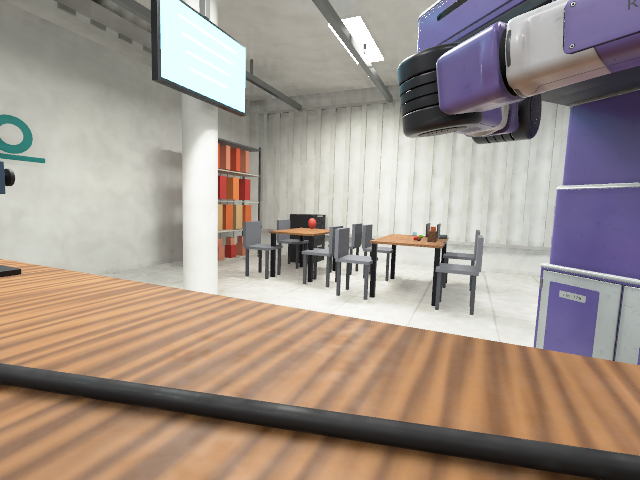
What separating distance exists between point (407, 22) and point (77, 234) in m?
5.350

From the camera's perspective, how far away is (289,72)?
6.320 meters

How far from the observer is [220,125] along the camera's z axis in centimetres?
727.3

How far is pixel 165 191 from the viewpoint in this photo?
6079mm

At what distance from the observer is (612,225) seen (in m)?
1.000

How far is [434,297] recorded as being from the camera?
13.081 ft

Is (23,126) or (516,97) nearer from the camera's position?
(516,97)

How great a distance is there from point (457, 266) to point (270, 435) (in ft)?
13.040

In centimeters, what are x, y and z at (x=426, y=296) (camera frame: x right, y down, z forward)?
(138.9, 73.7, 443.2)

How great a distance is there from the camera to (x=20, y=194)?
412.1cm

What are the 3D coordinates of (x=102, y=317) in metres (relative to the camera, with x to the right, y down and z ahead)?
(-0.433, 0.154, 0.677)

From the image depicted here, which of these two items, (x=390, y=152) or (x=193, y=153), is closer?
(x=193, y=153)

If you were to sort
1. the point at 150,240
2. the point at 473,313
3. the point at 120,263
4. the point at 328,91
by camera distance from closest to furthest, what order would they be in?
the point at 473,313 → the point at 120,263 → the point at 150,240 → the point at 328,91

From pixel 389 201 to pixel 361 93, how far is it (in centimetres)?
232.4

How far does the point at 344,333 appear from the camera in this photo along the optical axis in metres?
0.632

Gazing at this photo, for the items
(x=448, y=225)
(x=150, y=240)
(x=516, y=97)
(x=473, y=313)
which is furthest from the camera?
(x=448, y=225)

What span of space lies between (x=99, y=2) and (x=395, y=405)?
18.862 feet

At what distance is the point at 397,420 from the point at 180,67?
10.894 feet

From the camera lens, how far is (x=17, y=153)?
4.046m

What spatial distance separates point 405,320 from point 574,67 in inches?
132.76

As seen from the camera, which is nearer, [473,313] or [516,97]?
[516,97]

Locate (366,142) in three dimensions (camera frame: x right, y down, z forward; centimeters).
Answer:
(97.2, -203.9, 710.5)

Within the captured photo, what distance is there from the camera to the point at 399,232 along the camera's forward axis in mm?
6980
